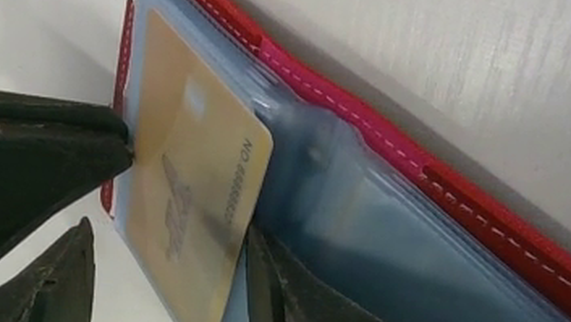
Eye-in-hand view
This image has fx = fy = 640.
How much distance separates the camera from the gold card in cm? Answer in a sentence.
=> That's 15.2cm.
How far do I need to slide sideways to line up with the gold card in cm? Tell me briefly.
=> About 0.8cm to the right.
